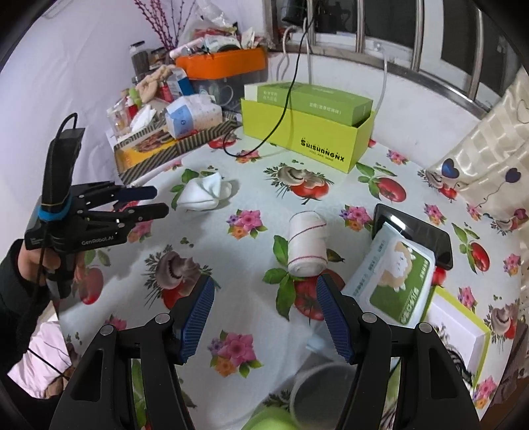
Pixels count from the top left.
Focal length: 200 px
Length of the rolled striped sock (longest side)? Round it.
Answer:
About 8 centimetres
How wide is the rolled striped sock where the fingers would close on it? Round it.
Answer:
About 4 centimetres
